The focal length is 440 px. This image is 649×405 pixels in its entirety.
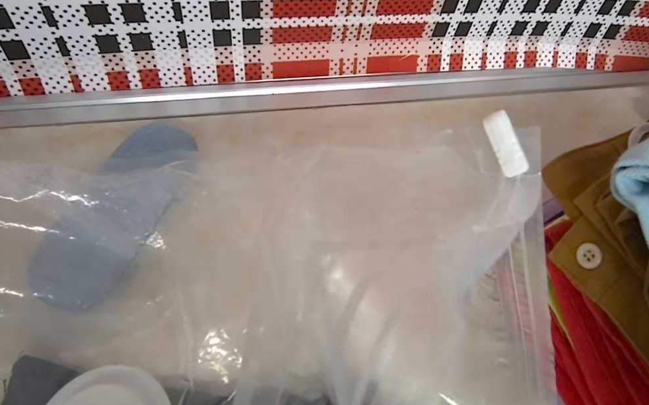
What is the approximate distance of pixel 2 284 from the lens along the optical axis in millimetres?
350

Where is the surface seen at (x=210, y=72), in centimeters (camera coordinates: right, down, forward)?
(-12.9, -14.1, 50.3)

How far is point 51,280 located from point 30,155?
0.452ft

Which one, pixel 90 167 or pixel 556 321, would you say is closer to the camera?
pixel 556 321

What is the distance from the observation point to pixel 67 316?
34.3cm

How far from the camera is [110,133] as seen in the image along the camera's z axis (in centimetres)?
43.2

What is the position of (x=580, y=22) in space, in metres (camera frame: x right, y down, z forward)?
(0.337, -0.222, 0.543)

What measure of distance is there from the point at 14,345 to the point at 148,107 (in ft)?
0.773

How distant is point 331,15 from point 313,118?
4.34 inches

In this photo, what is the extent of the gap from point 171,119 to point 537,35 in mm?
464

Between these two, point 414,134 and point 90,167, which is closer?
point 90,167

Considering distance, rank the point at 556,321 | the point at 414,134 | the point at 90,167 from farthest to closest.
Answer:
1. the point at 414,134
2. the point at 90,167
3. the point at 556,321

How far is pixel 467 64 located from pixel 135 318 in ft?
1.517

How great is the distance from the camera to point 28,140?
0.421 m

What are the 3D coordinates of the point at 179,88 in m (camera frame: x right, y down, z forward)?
(-0.157, -0.120, 0.489)

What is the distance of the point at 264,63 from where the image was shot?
511 millimetres

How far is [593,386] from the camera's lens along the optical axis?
293mm

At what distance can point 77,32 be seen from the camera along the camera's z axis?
43.2cm

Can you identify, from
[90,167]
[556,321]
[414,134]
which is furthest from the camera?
[414,134]

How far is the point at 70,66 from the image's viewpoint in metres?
0.462

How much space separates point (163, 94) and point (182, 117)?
41 millimetres

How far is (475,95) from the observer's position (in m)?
0.513
